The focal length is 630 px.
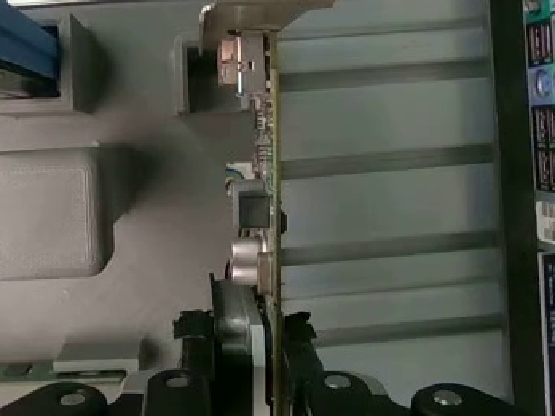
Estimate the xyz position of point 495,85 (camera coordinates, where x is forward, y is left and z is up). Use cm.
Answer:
(27.9, -9.4, 5.4)

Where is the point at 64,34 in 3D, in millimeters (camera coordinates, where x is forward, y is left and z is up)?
(228, 81, 66)

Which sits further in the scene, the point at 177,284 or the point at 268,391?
the point at 177,284

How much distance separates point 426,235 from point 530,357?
69 millimetres

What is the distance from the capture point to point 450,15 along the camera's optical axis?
0.949 ft

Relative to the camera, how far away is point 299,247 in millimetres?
295

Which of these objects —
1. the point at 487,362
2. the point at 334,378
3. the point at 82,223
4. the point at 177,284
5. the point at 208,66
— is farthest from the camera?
the point at 487,362

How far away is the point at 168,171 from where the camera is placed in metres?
0.279

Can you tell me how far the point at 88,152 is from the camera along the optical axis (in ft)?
0.458

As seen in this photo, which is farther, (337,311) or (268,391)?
(337,311)

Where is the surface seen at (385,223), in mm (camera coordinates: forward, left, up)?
(298, -49, -7)

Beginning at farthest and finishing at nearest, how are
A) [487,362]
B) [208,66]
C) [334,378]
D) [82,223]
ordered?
[487,362], [208,66], [82,223], [334,378]

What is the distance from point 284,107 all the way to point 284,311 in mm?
94

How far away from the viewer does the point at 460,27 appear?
11.43 inches

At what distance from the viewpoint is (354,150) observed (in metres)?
0.292

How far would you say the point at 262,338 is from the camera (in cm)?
14.0

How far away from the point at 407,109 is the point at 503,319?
10.4 centimetres

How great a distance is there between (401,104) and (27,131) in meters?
0.169

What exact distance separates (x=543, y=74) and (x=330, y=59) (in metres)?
0.088

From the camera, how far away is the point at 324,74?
28.6 cm

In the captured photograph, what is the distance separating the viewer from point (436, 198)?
0.980 feet

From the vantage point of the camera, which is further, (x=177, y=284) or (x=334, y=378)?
(x=177, y=284)
